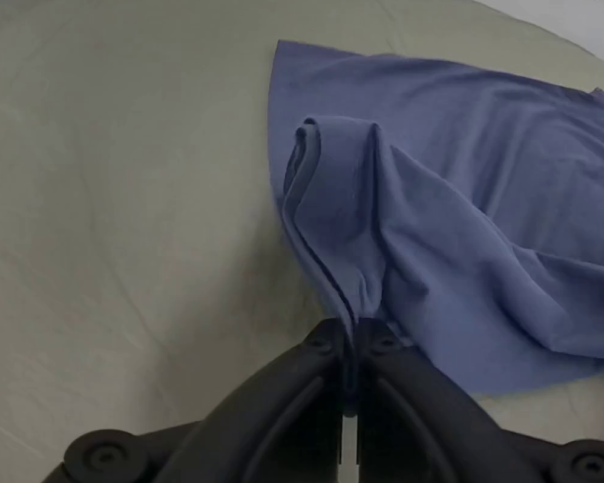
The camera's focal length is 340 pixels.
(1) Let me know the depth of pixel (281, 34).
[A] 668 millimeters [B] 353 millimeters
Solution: [B]
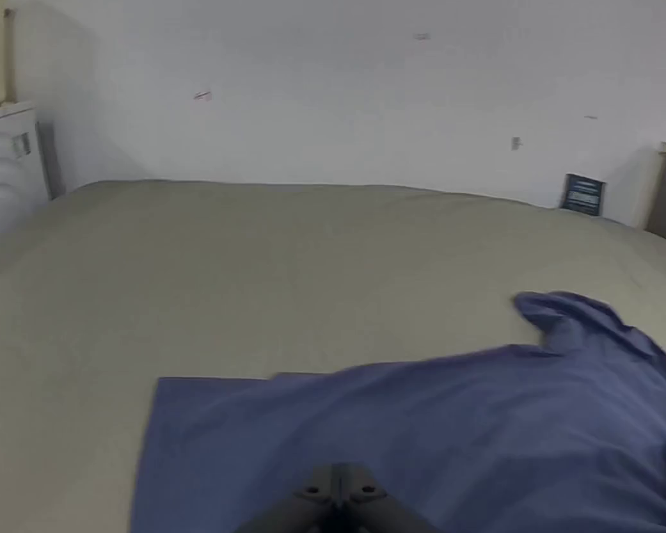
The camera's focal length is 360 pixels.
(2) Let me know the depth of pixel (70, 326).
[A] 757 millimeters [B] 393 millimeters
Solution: [B]
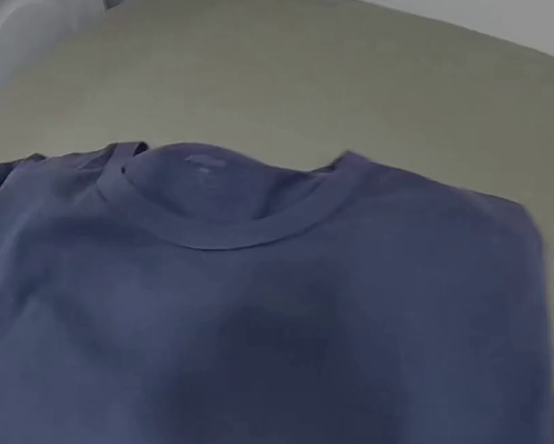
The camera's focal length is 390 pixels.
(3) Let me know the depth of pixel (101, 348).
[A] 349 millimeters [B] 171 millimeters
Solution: [B]
